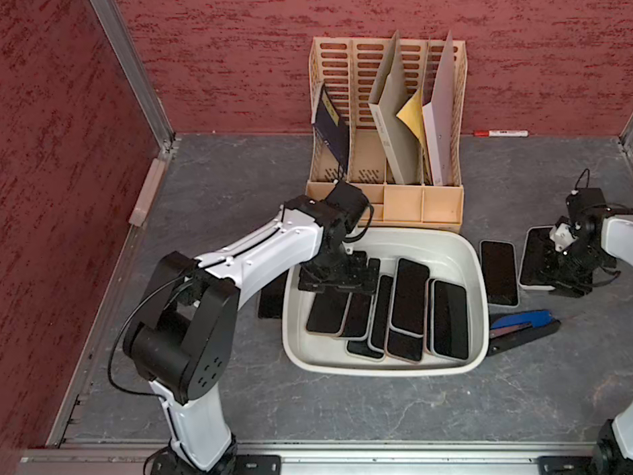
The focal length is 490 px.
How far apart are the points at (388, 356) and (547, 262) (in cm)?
33.0
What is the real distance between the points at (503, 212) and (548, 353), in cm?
32.1
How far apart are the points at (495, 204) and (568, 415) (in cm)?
45.5
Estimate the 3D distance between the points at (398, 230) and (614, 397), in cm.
48.1
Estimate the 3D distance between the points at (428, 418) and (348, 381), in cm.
15.1
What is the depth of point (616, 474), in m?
0.662
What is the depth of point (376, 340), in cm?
86.7
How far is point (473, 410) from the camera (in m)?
0.830
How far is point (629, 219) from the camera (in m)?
0.687
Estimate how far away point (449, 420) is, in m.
0.818
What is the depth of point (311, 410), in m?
0.826
